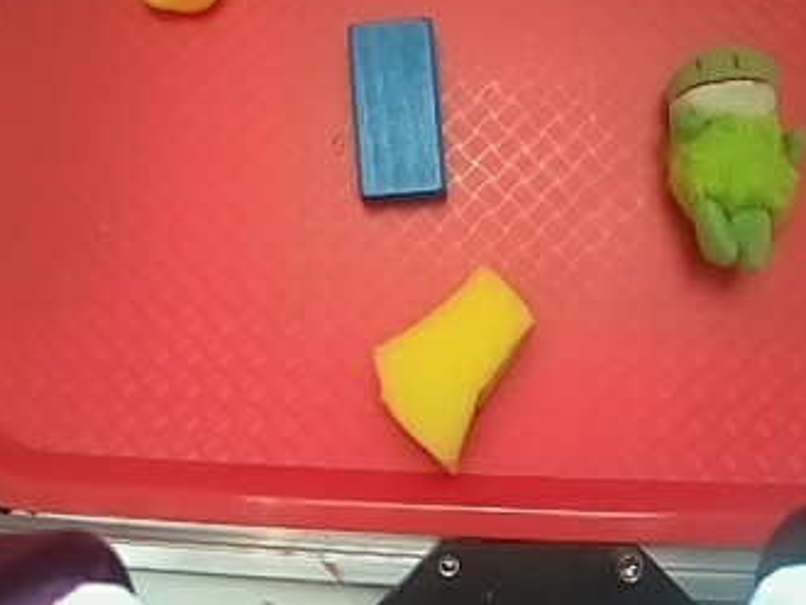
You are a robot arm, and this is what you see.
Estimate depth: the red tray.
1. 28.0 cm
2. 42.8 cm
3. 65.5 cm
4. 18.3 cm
1
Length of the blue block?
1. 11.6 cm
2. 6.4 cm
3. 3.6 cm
2
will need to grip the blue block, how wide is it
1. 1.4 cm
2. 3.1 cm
2
